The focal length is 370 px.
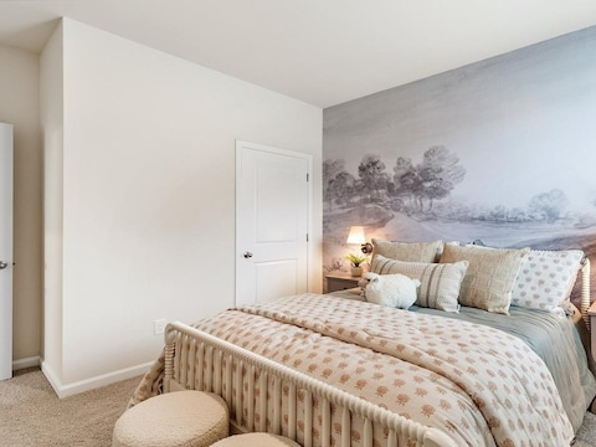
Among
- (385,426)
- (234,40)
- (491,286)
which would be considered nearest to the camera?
(385,426)

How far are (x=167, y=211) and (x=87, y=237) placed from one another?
23.9 inches

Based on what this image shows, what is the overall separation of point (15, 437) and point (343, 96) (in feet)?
12.3

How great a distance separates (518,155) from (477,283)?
122 cm

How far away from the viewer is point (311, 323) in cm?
176

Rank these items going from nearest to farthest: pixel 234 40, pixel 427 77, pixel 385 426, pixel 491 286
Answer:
pixel 385 426, pixel 491 286, pixel 234 40, pixel 427 77

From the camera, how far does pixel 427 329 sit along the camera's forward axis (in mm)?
1660

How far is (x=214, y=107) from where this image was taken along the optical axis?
3396 millimetres

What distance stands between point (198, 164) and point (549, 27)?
114 inches

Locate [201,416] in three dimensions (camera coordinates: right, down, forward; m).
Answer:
(-0.38, 0.77, 1.48)

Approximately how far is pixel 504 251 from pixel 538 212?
24.9 inches

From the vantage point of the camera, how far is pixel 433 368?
1.27m

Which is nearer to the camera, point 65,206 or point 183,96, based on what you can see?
point 65,206

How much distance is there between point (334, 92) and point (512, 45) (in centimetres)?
168

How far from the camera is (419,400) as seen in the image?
3.67ft

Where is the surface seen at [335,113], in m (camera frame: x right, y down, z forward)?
(0.45, -1.27, 4.23)

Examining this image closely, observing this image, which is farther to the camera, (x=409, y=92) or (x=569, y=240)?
(x=409, y=92)

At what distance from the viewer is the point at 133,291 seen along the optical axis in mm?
2898

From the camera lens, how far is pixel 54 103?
9.16ft

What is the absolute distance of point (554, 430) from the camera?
1.39 meters

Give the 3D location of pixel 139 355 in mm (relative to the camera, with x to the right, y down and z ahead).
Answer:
(-1218, 1023, 2925)

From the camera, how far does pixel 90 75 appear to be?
8.82ft

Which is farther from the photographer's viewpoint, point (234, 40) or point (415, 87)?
point (415, 87)
